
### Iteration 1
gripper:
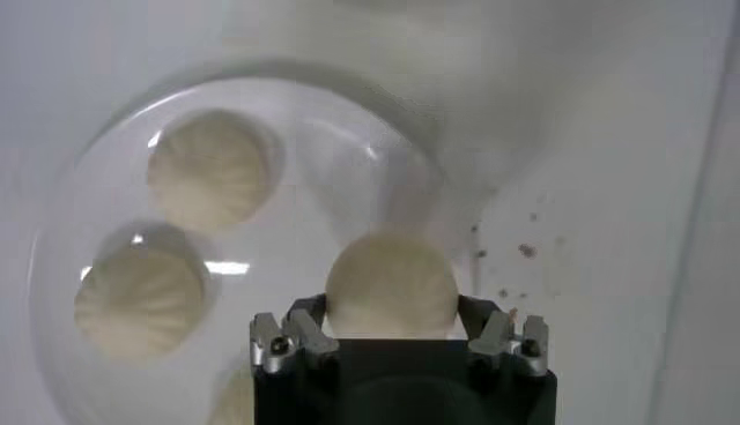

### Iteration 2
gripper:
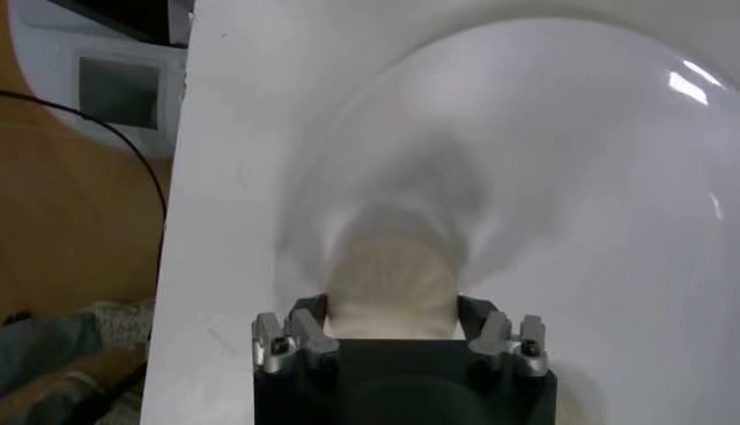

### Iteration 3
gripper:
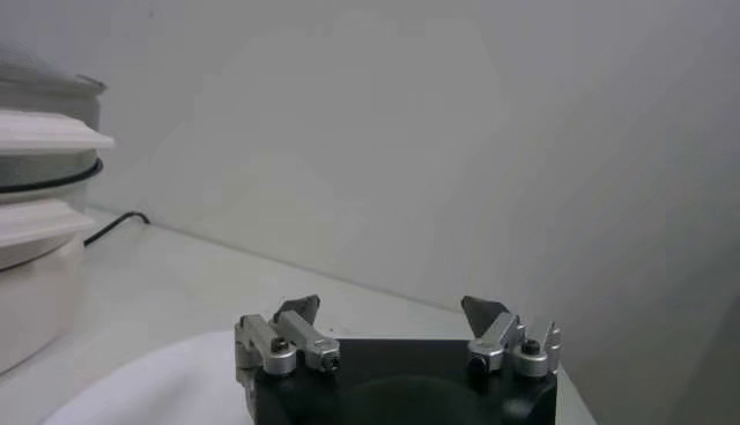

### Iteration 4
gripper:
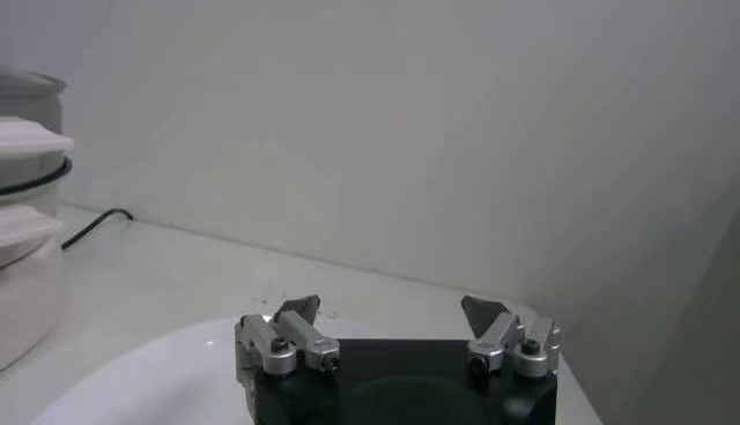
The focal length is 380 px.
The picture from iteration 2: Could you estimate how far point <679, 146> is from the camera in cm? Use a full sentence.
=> Seen from the camera, point <679, 146> lies at a depth of 22.0 cm.
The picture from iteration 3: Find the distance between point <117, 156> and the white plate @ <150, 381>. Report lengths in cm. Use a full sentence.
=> A straight line from point <117, 156> to the white plate @ <150, 381> would be 47.0 cm long.
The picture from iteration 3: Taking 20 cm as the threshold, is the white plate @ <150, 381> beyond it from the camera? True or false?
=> true
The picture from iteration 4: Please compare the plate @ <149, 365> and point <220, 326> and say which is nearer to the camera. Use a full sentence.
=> Checking the plate @ <149, 365> against point <220, 326>, the one with less depth is the plate @ <149, 365>.
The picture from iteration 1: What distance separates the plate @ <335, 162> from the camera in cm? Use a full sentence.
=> Seen from the camera, the plate @ <335, 162> lies at a depth of 29.0 cm.
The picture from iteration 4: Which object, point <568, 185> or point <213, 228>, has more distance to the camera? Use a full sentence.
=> From the camera's viewpoint, the farther of point <568, 185> and point <213, 228> is point <213, 228>.
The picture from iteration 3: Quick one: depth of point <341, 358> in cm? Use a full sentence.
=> The picture puts point <341, 358> at a depth of 15.4 cm.
